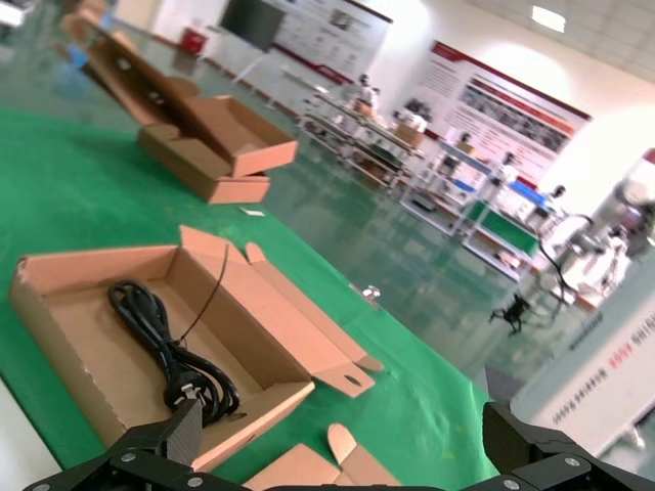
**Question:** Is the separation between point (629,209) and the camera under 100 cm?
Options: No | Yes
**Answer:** No

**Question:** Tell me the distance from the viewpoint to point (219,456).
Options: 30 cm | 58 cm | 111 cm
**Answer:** 30 cm

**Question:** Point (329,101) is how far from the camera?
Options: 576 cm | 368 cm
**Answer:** 576 cm

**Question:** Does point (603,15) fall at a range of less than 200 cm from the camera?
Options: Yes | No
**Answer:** No

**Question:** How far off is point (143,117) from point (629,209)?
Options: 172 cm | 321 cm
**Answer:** 172 cm

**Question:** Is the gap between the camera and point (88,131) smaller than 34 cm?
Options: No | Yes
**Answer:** No

